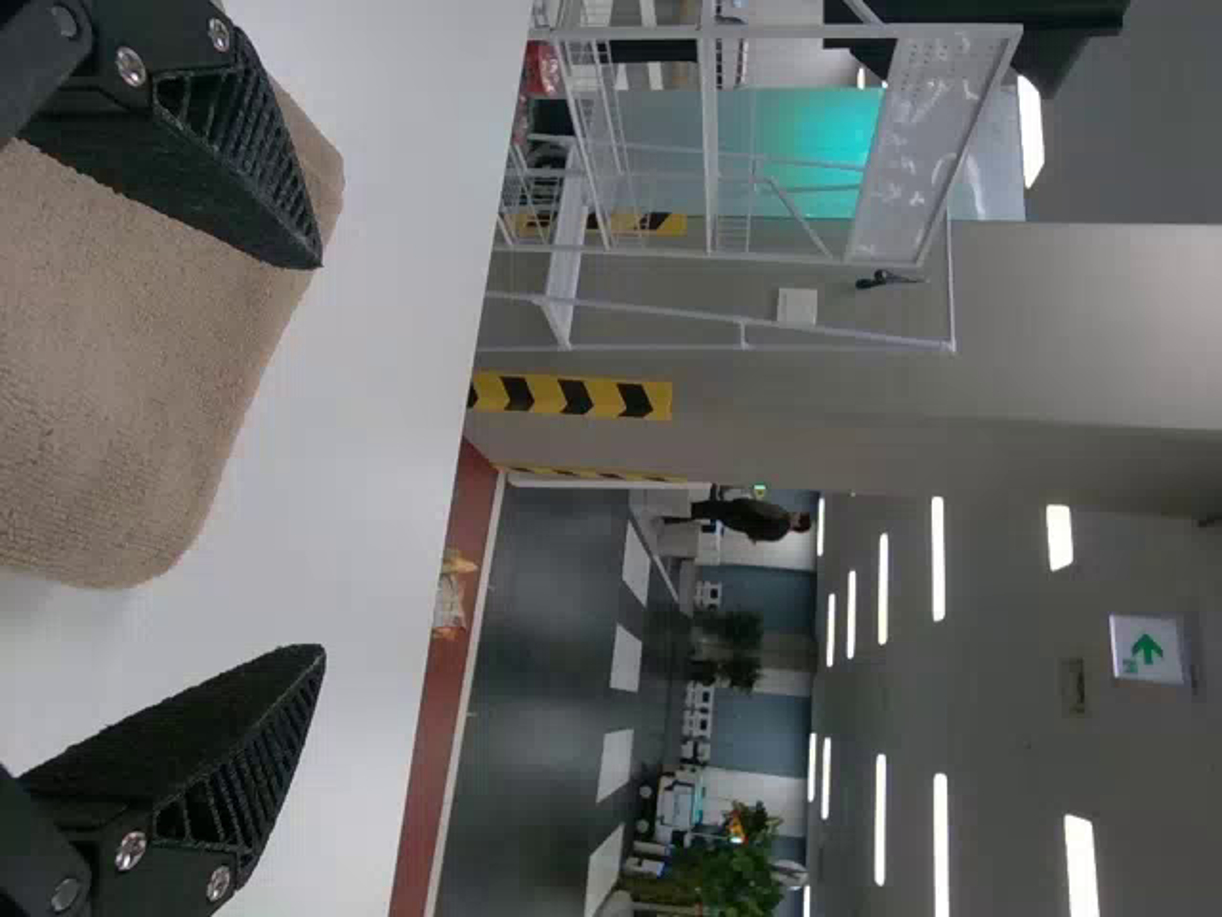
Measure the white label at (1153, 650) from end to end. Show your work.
Physical size ≈ 23.3 cm
Opposite edges: (1112, 650), (1180, 650)
Apparent size = 1180 − 1112 = 68 px
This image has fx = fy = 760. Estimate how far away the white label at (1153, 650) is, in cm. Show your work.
Depth = focal length × physical size ÷ apparent size = 760 × 23.3 ÷ 68 = 260.4 cm
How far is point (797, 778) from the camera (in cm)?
1081.3
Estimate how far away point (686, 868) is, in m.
8.158
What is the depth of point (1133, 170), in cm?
352.8
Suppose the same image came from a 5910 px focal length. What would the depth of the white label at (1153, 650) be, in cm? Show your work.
Depth = focal length × physical size ÷ apparent size = 5910 × 23.3 ÷ 68 = 2025.0 cm
